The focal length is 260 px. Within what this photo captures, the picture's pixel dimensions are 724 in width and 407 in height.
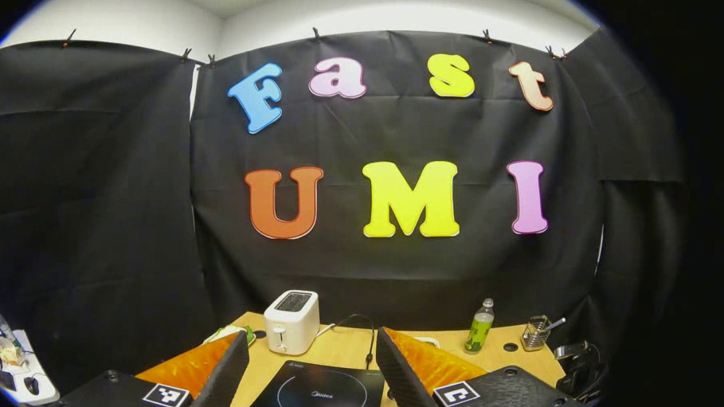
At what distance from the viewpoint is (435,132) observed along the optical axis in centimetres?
87.0

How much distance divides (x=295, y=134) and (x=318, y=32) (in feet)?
2.043

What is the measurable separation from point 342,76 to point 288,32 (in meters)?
0.493

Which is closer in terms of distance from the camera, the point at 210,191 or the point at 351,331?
the point at 351,331

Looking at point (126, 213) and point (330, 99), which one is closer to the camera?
point (126, 213)

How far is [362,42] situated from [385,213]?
0.816 m

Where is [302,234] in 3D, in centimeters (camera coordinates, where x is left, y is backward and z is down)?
(21.7, -90.4, 12.8)

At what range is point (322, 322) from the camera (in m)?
0.872

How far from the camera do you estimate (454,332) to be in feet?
2.323

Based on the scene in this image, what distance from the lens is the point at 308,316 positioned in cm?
64.8

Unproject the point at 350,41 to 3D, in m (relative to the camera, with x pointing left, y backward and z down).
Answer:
(0.012, -0.893, -0.792)

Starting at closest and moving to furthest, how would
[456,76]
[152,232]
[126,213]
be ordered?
[126,213] → [152,232] → [456,76]

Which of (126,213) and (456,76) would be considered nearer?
(126,213)

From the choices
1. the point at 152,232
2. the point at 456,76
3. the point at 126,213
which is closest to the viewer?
the point at 126,213

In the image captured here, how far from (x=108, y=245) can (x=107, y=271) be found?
10.6 cm

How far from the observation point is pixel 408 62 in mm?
871

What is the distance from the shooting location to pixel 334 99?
2.973 feet

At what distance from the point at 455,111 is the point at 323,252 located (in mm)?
770

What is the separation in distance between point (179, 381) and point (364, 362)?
66.6 cm

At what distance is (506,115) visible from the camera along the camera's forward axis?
82.1 centimetres

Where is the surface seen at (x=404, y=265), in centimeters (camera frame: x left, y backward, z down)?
(-15.3, -86.1, 24.2)

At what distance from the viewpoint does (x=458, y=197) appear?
0.856m

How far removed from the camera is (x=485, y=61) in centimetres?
83.5
